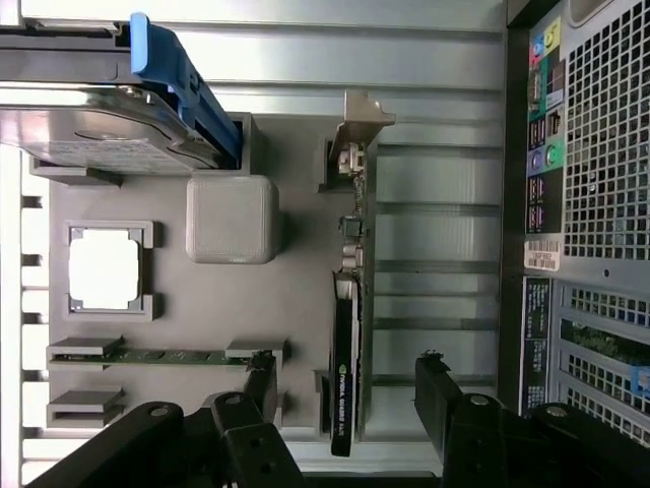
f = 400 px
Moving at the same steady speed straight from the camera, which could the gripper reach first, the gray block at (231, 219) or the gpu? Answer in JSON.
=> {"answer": "the gray block"}
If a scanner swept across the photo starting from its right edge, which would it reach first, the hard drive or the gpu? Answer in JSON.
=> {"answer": "the gpu"}
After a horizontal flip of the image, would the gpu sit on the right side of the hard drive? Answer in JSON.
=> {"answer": "no"}
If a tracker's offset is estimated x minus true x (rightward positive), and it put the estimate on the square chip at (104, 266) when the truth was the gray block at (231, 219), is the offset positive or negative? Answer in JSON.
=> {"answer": "negative"}
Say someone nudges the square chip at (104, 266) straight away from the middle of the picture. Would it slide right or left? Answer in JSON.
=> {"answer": "left"}
